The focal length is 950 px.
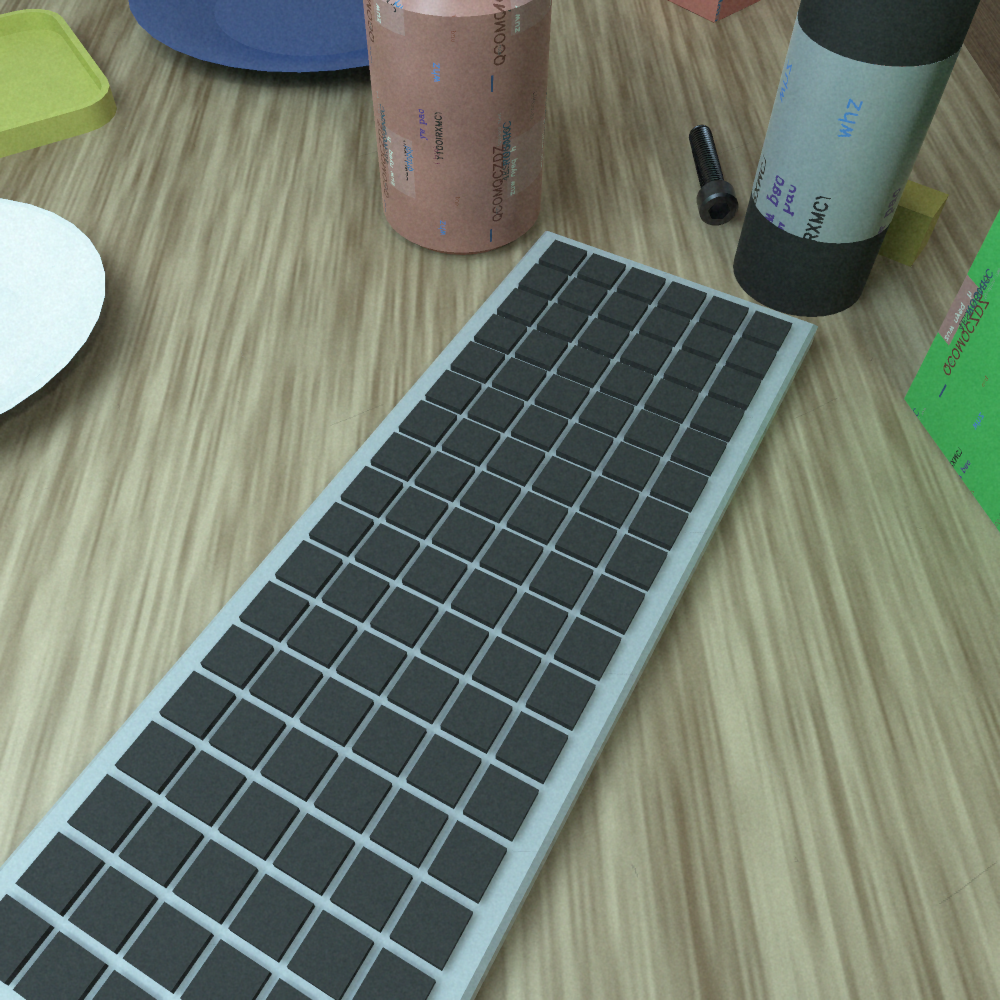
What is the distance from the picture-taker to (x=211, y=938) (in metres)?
0.250

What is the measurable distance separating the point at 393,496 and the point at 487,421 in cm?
4.9

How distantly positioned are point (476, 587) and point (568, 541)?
37 millimetres

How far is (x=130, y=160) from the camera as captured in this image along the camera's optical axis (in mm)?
490

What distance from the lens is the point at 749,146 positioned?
506 millimetres

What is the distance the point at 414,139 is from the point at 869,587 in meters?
0.254

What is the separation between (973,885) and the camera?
0.904 ft

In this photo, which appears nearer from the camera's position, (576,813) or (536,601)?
(576,813)

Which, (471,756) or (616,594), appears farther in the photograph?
(616,594)

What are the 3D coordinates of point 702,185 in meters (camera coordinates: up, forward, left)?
(0.154, 0.465, -0.099)

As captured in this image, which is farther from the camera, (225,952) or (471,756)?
(471,756)

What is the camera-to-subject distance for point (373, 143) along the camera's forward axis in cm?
50.3

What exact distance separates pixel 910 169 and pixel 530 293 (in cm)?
15.9

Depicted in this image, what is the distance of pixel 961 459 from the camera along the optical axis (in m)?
0.365

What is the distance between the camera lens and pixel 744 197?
478mm

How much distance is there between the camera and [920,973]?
0.261 metres

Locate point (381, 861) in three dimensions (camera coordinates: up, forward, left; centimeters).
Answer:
(-9.9, 26.1, 3.2)
